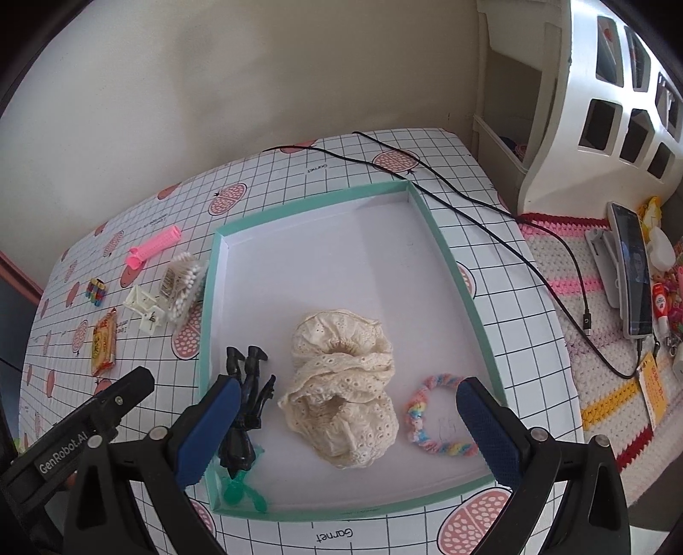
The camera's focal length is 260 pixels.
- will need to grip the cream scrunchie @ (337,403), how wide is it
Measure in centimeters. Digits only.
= 6.6
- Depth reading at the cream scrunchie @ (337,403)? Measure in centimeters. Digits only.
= 16.6
